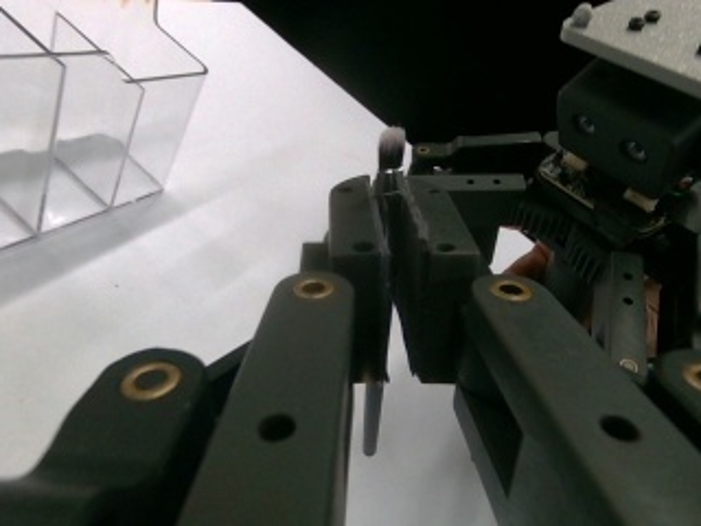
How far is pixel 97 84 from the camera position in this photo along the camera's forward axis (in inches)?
7.51

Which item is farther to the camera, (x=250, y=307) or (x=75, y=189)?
(x=250, y=307)

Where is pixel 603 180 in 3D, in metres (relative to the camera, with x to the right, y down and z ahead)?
(0.096, -0.031, 0.178)

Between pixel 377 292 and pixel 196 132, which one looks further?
pixel 196 132

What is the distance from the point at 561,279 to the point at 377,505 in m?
0.136

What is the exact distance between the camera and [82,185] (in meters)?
0.229

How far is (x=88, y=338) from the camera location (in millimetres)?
210

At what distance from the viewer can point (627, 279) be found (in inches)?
6.04

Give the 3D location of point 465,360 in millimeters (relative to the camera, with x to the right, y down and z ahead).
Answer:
(21, 17, 85)

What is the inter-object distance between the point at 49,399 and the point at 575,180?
22.1 cm

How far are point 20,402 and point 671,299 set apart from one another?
0.789ft

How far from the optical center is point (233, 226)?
30.6 centimetres

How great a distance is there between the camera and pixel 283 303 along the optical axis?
7.5 centimetres

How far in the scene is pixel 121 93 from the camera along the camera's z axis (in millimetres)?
204

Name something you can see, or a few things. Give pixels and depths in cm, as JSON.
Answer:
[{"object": "organiser", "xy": [25, 121], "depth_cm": 17.5}]

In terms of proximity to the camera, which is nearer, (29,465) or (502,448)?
(502,448)

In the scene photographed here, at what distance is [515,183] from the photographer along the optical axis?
18.5 cm

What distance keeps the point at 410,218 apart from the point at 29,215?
0.646 ft
